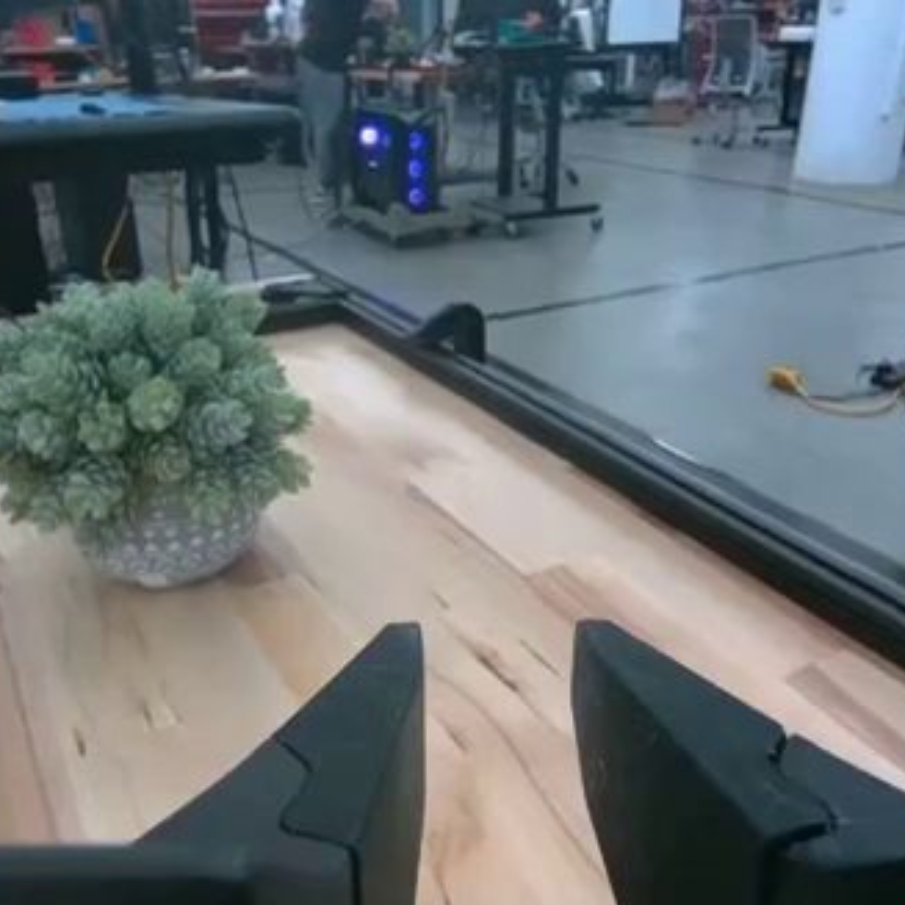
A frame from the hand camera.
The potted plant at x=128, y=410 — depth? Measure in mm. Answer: approx. 355 mm
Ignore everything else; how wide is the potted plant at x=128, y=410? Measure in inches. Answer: approx. 5 in
